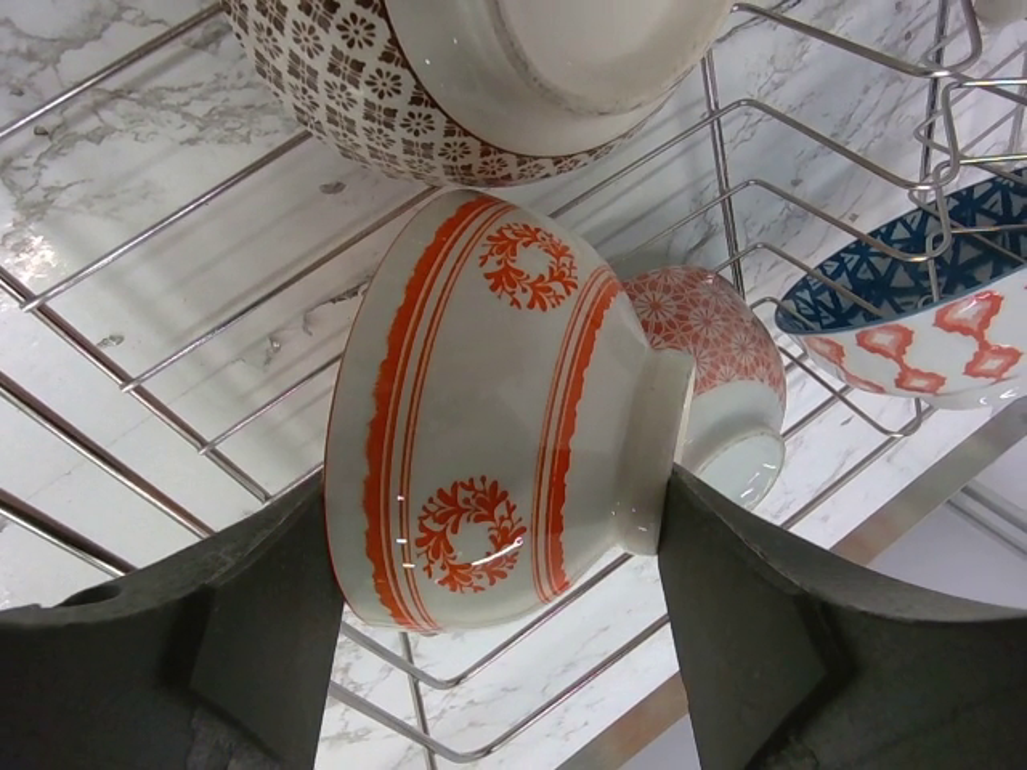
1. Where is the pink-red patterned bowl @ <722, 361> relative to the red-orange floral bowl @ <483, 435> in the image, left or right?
Right.
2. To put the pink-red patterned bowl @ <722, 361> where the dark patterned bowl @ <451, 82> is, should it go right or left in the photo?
Left.
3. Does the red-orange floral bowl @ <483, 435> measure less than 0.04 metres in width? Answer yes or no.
No.
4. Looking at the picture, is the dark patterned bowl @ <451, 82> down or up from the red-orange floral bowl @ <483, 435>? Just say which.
Up.
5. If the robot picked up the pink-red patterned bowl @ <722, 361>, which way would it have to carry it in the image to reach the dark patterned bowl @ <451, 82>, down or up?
Up.
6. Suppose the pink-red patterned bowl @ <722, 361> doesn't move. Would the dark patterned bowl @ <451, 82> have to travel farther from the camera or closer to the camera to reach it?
Farther.
